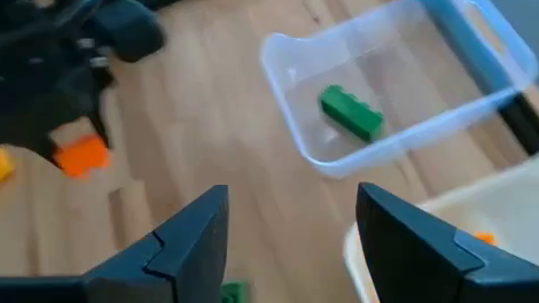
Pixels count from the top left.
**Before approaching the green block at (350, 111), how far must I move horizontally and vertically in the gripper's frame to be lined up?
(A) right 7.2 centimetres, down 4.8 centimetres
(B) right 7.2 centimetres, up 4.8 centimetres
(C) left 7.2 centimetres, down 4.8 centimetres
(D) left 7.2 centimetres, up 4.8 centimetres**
(A) right 7.2 centimetres, down 4.8 centimetres

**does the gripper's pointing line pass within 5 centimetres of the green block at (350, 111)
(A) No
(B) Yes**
(A) No

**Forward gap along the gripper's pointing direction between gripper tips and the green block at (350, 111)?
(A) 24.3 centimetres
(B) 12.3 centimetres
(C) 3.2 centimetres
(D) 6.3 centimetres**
(A) 24.3 centimetres

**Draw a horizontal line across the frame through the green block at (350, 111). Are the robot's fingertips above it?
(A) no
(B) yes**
(A) no

